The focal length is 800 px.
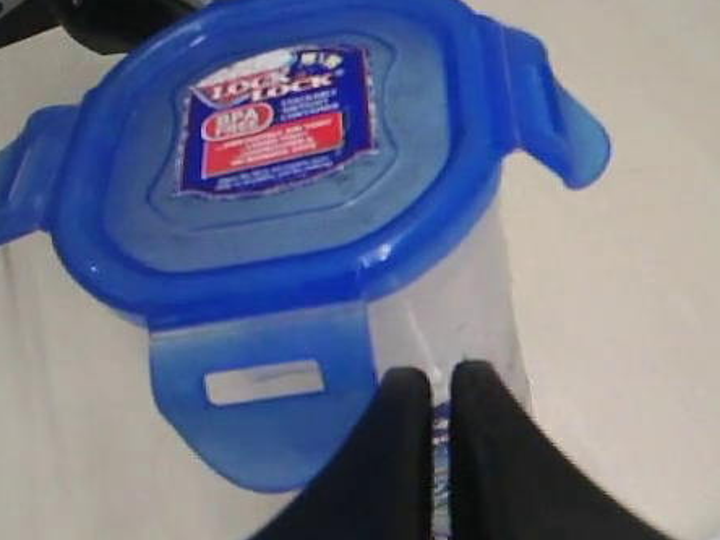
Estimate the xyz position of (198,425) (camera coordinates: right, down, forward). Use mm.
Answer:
(-25, 25, 130)

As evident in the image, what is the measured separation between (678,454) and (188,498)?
0.560 ft

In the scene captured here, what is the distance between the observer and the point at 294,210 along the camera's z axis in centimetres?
12.7

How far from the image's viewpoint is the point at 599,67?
14.85 inches

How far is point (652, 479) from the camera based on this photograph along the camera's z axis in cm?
25.8

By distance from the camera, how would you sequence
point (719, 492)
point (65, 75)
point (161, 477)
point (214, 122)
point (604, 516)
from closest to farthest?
point (604, 516)
point (214, 122)
point (719, 492)
point (161, 477)
point (65, 75)

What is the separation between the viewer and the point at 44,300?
382 millimetres

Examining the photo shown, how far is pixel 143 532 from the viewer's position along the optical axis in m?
0.295

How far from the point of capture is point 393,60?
0.465ft

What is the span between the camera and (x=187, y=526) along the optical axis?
291 mm

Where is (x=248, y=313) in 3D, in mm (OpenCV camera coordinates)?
(-17, 7, 122)

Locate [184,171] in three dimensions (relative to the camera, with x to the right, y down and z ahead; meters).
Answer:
(-0.030, -0.017, 0.140)

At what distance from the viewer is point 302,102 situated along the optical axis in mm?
141

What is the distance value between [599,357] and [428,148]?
185 millimetres

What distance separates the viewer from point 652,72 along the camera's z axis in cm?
36.6

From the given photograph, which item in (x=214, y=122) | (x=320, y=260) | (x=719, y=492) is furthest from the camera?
(x=719, y=492)

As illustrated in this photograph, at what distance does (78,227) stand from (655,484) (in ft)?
0.657

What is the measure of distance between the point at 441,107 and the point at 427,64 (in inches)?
0.47

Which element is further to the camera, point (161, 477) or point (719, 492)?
point (161, 477)

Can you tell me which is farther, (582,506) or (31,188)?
(31,188)

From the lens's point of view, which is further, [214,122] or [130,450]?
[130,450]

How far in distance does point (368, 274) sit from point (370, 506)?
0.046 meters

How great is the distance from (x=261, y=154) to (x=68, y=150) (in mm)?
41
